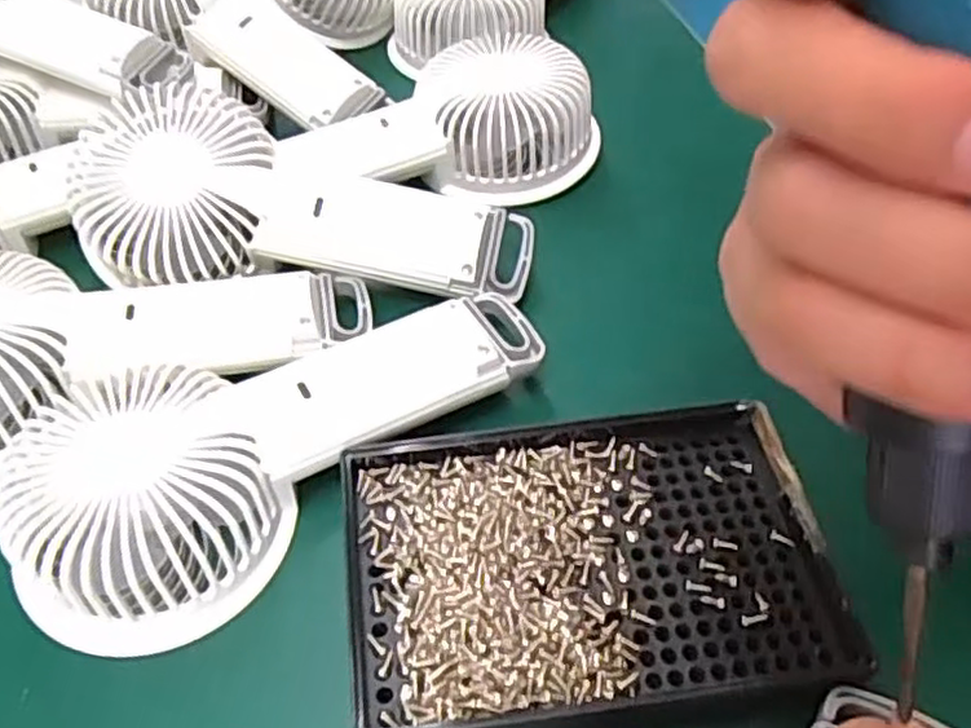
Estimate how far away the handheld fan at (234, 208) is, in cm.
32.2
